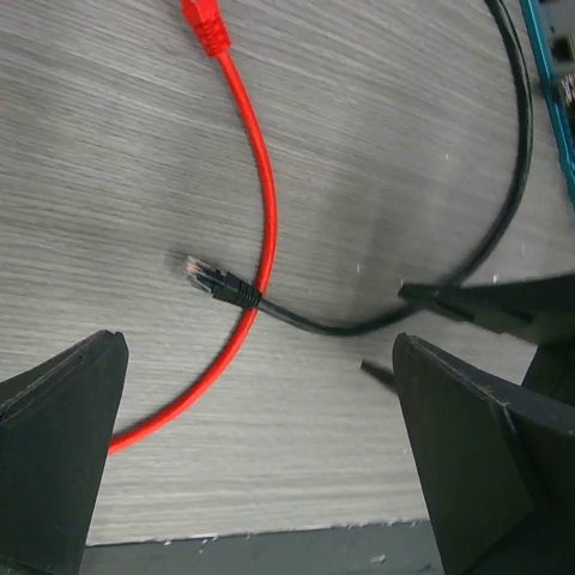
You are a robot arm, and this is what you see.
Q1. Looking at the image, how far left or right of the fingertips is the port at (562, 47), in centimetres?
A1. right by 17.4

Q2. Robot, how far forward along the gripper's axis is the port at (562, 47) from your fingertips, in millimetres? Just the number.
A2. 196

